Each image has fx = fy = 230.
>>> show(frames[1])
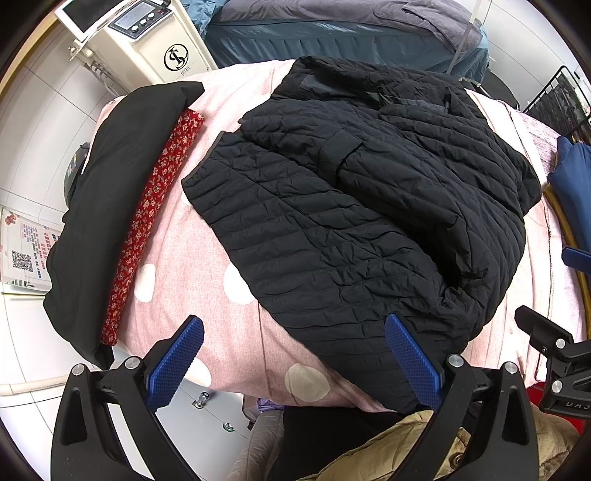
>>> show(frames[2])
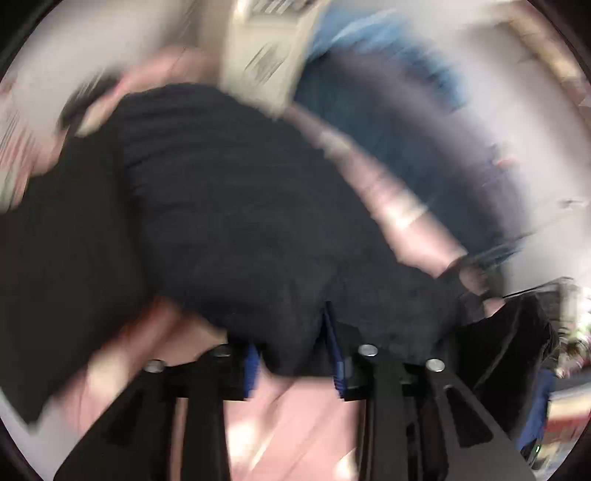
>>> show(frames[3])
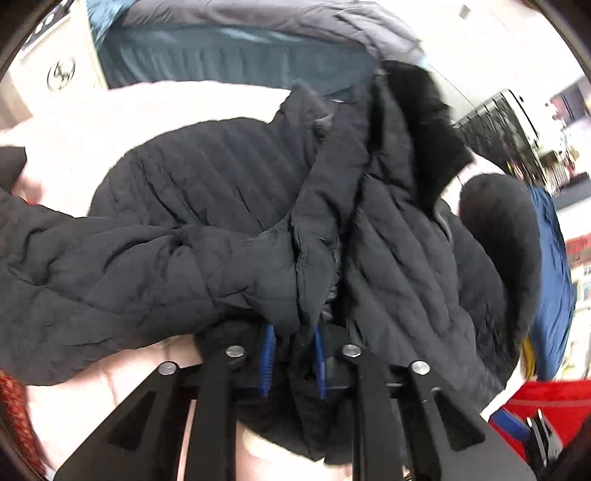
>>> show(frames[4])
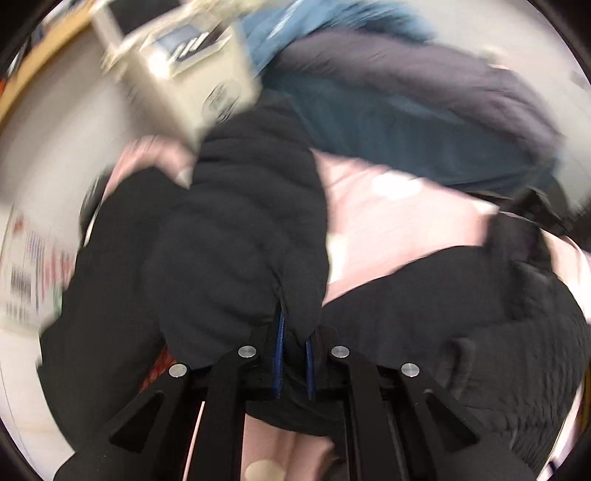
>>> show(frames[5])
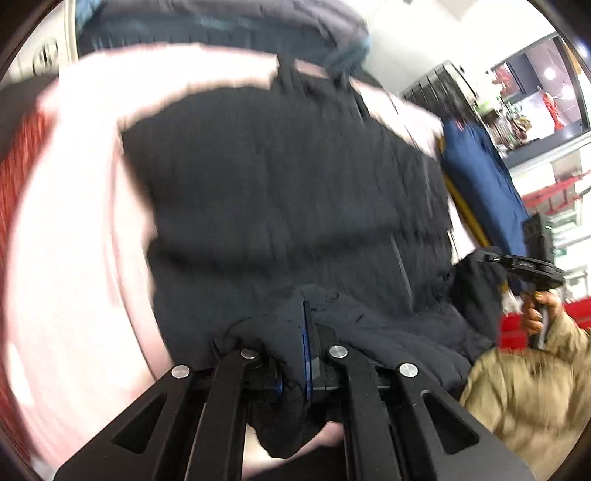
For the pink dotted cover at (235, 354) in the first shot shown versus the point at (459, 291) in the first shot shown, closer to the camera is the point at (459, 291) in the first shot shown.
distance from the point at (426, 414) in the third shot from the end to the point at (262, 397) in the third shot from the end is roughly 5.1cm
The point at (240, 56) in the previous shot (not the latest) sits 65.0cm from the camera.
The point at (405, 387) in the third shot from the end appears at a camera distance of 6.1cm.
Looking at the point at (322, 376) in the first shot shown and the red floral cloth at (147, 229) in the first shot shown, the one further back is the red floral cloth at (147, 229) in the first shot shown.
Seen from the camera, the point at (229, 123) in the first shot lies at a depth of 38.3cm.
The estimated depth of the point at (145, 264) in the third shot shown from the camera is 10.2cm.
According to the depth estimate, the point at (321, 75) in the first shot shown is 27.3cm from the camera.
